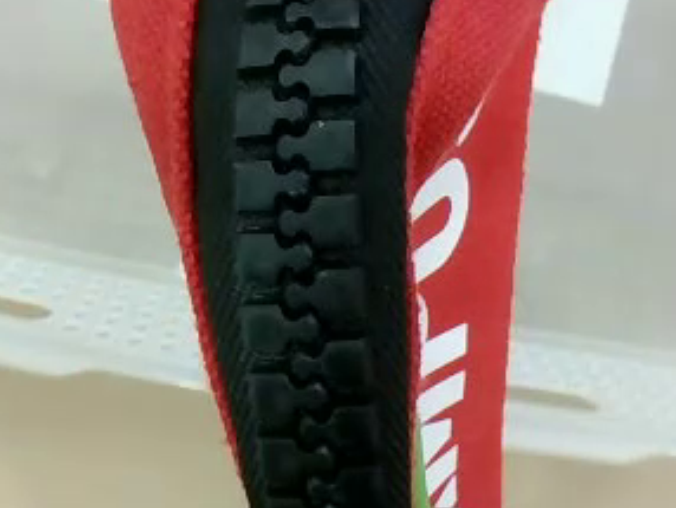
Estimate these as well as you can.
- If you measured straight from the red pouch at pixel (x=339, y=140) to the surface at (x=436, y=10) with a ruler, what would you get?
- approximately 21 millimetres
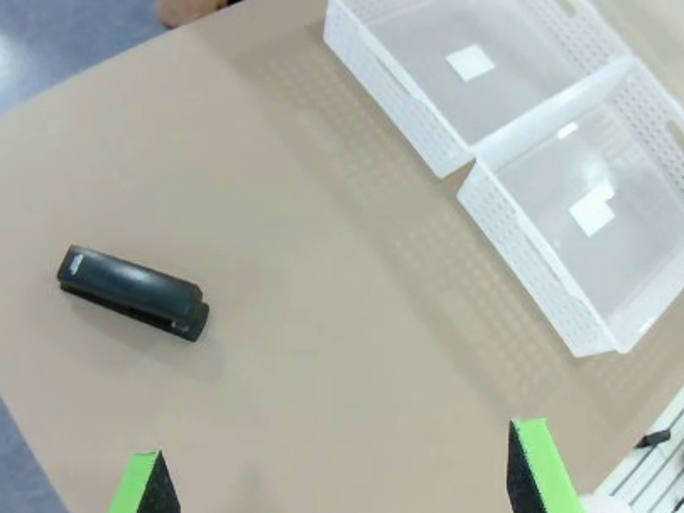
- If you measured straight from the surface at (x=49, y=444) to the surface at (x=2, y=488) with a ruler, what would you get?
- approximately 963 millimetres
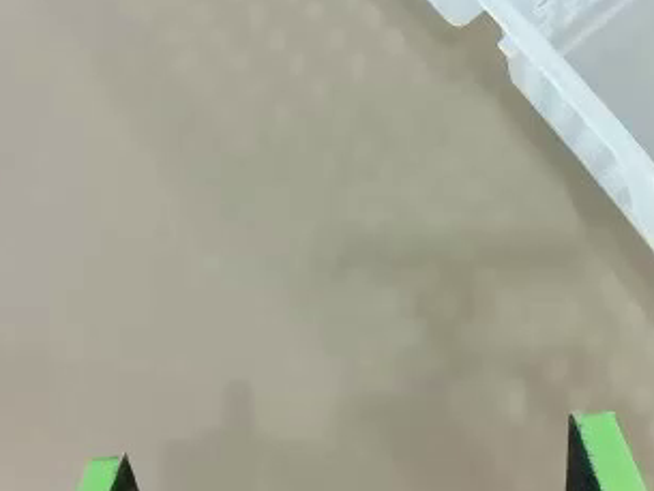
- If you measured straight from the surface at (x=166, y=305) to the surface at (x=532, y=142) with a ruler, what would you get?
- approximately 133 millimetres
